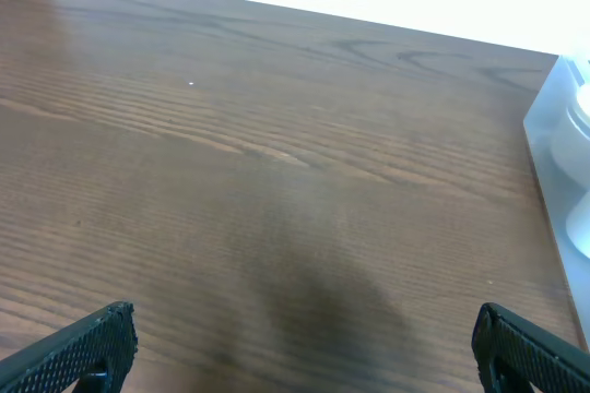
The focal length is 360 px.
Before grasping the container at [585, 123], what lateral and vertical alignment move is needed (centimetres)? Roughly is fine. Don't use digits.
right: twenty-two centimetres / up: zero centimetres
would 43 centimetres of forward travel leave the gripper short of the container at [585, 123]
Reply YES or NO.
NO
